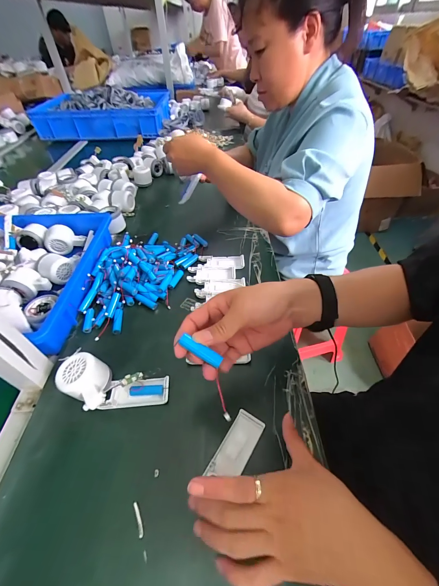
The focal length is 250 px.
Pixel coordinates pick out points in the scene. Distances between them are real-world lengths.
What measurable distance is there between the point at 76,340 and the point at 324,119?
61.6cm

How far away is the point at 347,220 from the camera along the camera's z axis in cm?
67.2

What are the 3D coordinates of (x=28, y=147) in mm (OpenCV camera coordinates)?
(-1199, -911, 1583)

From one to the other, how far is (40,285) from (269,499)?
1.737 ft

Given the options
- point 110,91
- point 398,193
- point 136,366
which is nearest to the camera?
point 136,366

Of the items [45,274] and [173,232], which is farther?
[173,232]

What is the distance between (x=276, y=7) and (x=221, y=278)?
1.615 feet

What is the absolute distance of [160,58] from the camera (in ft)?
6.263

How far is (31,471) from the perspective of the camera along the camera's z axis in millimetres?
317

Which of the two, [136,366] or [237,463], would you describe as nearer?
[237,463]

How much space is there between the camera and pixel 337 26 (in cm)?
50.1

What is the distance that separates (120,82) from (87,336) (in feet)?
7.833

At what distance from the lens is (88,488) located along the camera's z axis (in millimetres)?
309

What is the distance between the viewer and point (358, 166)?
57.5cm

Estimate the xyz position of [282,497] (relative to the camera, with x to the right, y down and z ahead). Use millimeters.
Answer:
(61, 197, 244)

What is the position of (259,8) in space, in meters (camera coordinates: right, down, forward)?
(0.072, -0.511, 0.455)

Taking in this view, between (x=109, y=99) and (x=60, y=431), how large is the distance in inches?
64.18

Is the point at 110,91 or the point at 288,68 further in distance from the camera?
the point at 110,91

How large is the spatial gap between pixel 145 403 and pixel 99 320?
0.597 feet

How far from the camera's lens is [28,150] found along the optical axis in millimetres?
1594

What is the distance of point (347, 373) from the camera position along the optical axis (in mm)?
1298

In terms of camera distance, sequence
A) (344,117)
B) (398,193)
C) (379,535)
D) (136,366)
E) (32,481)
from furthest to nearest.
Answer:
(398,193), (344,117), (136,366), (32,481), (379,535)

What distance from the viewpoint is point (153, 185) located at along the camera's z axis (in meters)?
0.887
